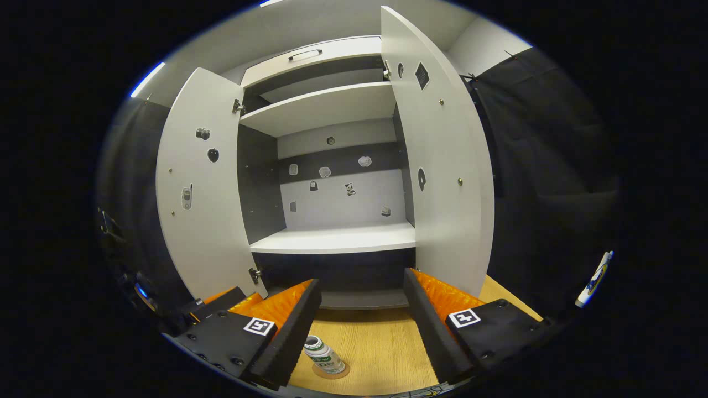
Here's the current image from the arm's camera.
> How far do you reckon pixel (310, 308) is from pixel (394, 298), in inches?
I get 15.1 inches.
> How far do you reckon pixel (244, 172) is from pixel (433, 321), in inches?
I get 21.4 inches.
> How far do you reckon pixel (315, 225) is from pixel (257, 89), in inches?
I get 23.9 inches.
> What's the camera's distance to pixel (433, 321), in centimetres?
Pixel (433, 321) sits about 6.6 centimetres away.
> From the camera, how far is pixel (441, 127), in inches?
Approximately 5.7 inches.
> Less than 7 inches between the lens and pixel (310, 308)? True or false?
true
